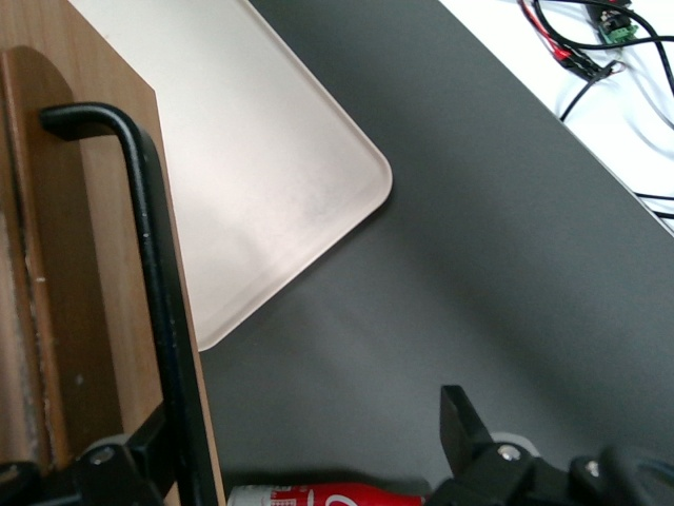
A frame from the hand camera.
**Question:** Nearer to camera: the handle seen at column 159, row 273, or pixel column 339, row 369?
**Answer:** The handle seen at column 159, row 273

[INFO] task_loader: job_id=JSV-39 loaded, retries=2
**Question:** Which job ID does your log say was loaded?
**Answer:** The job ID that was loaded is JSV-39.

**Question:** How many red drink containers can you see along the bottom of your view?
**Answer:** I can see one red drink container.

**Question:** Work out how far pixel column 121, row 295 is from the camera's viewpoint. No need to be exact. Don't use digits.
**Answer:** Fifteen centimetres

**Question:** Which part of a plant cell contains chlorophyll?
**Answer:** Chlorophyll is found in the chloroplasts.

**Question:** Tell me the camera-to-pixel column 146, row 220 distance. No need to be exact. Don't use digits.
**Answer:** Eleven centimetres

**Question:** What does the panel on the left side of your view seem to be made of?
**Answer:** It seems to be made of wood.

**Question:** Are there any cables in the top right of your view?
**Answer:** Yes, there are cables in the top right.

